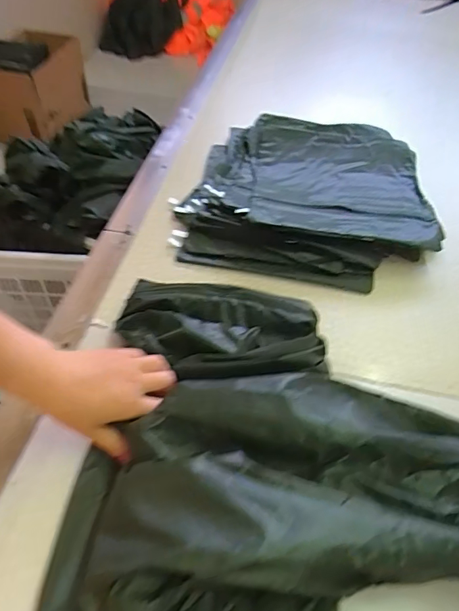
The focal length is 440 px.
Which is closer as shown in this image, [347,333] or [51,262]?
[347,333]

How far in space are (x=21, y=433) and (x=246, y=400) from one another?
233mm

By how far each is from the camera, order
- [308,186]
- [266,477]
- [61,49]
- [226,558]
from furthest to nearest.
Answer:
[61,49] → [308,186] → [266,477] → [226,558]

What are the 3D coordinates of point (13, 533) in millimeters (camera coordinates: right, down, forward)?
(-184, 194, 377)

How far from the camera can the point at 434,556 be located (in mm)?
312

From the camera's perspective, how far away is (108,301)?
55.6cm

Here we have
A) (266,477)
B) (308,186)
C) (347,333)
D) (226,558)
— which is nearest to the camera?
(226,558)

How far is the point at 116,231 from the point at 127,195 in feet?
0.323

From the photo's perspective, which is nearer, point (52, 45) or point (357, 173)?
point (357, 173)

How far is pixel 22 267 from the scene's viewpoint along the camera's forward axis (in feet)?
3.854

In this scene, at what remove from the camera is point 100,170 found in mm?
1279

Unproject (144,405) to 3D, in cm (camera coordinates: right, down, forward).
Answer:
(-7.9, 9.3, 41.4)

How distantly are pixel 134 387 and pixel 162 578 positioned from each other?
158 millimetres

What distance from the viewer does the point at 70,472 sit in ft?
1.334

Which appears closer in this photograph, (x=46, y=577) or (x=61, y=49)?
(x=46, y=577)

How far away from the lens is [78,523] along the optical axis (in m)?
0.379

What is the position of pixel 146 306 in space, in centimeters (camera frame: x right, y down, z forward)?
(-9.7, 0.1, 51.5)

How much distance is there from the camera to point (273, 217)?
60.9 centimetres

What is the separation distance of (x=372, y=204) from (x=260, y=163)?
0.204 metres

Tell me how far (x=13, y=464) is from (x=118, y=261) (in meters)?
0.291

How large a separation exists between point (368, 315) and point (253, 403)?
0.256 m

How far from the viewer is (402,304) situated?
0.587 metres

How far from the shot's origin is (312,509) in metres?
0.324
